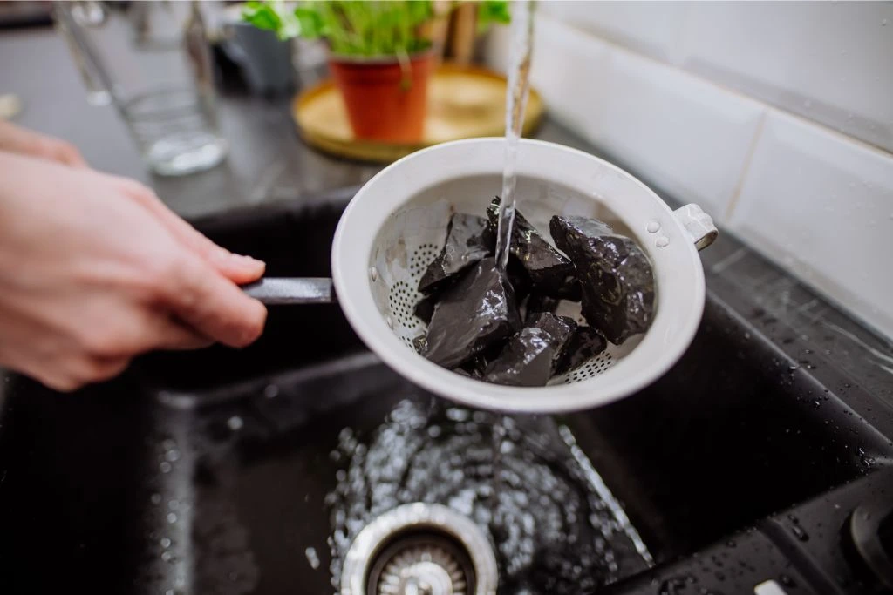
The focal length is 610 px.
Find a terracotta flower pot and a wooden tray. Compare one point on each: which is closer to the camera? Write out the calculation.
Terracotta flower pot: pixel (384, 97), depth ≈ 54.8 cm
Wooden tray: pixel (444, 123), depth ≈ 64.1 cm
Compare the depths: 54.8 < 64.1
Closer: terracotta flower pot
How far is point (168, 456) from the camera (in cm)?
51.4
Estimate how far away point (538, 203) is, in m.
0.40
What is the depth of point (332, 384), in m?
0.58
